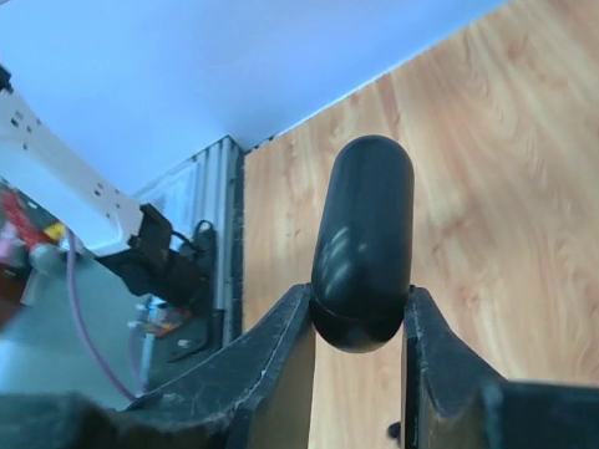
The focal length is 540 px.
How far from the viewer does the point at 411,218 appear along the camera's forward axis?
0.137 meters

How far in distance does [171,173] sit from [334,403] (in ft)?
1.983

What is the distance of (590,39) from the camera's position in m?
0.581

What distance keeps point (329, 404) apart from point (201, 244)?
0.356 meters

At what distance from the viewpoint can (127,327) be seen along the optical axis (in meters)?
0.806

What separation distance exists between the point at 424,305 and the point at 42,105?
91.3cm

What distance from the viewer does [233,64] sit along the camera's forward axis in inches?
33.75

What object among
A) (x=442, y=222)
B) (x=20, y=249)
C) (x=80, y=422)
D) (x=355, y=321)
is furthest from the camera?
(x=20, y=249)

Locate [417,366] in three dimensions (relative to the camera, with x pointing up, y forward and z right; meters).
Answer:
(-0.024, 0.087, 0.020)

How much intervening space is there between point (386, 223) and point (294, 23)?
0.743 m

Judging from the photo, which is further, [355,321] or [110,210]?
[110,210]

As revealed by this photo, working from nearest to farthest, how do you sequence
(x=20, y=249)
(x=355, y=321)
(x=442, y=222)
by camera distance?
(x=355, y=321)
(x=442, y=222)
(x=20, y=249)

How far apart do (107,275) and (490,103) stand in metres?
0.662

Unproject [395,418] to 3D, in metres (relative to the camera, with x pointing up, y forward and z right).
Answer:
(-0.177, 0.475, 0.088)

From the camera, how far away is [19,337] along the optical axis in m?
0.990

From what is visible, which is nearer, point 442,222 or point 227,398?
point 227,398

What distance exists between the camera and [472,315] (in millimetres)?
484

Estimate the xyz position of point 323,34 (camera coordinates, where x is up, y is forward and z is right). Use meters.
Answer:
(0.290, 0.821, 0.039)

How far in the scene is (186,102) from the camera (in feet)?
2.973

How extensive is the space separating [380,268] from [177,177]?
2.933 feet

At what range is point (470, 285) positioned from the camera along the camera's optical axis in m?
0.503

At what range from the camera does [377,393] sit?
1.642 ft

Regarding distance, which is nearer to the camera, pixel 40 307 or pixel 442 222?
pixel 442 222
